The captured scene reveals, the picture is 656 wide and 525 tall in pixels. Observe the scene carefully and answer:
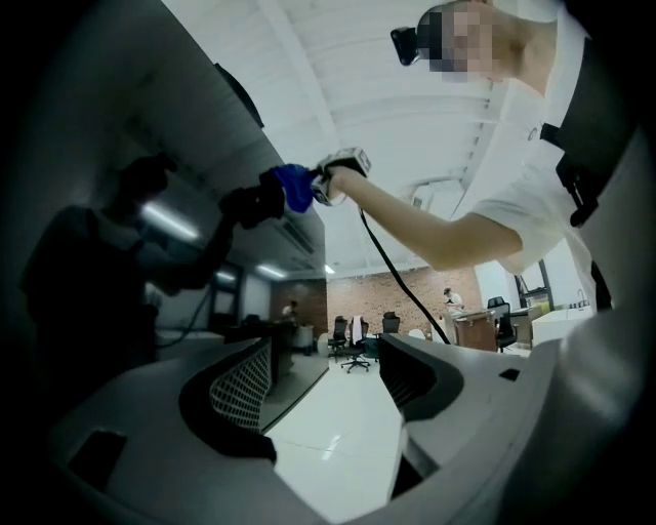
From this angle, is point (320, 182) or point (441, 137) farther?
point (441, 137)

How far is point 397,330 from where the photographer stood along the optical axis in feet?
11.51

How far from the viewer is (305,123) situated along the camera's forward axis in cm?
121.4

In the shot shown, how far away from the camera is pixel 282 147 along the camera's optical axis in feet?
4.74

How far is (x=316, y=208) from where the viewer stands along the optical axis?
2522 mm

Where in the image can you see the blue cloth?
[295, 188]

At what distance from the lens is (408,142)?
1368 millimetres

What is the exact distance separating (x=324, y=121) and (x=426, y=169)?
4.824ft

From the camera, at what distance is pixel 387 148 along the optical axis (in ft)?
4.83

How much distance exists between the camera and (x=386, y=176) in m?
1.88

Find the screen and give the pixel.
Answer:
[123, 205]

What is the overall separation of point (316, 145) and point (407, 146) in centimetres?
103.3

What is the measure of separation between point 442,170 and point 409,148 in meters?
0.66

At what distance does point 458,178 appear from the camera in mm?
1723

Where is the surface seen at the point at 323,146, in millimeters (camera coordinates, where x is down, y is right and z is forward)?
(-1237, -43, 1467)

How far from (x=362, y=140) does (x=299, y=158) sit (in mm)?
730

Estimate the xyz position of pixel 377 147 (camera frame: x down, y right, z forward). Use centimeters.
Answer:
(-126.7, 56.5, 147.4)
